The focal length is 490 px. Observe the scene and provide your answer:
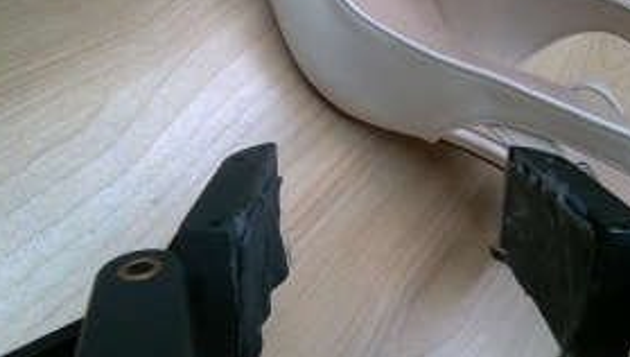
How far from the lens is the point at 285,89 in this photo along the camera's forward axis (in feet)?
0.608

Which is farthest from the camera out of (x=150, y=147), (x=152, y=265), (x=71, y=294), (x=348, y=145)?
(x=348, y=145)

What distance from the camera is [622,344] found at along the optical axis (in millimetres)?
76

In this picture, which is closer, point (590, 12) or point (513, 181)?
point (513, 181)

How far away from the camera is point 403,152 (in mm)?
195

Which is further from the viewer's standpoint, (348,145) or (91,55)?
(348,145)

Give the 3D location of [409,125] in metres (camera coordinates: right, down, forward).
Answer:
(0.032, -0.018, 0.163)

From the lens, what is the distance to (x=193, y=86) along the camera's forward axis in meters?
0.173

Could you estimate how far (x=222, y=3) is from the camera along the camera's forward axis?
188 millimetres

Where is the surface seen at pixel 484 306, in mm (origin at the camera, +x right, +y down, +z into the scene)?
(65, 49, 185)

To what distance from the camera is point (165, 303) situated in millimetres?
65

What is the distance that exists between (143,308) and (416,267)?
5.18 inches

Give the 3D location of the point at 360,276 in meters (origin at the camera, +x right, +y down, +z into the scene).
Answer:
(0.016, 0.034, 0.171)

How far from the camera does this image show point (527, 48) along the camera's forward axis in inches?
7.28

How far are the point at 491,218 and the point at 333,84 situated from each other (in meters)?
0.086

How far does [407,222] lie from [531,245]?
0.092 meters

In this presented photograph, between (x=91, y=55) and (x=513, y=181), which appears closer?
(x=513, y=181)

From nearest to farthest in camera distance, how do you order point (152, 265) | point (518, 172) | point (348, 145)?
point (152, 265) → point (518, 172) → point (348, 145)

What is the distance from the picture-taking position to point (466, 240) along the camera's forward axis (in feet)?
0.629

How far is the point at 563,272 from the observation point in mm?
81

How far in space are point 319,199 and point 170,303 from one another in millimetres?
113

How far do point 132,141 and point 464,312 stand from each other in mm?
132

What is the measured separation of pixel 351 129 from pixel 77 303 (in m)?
0.108
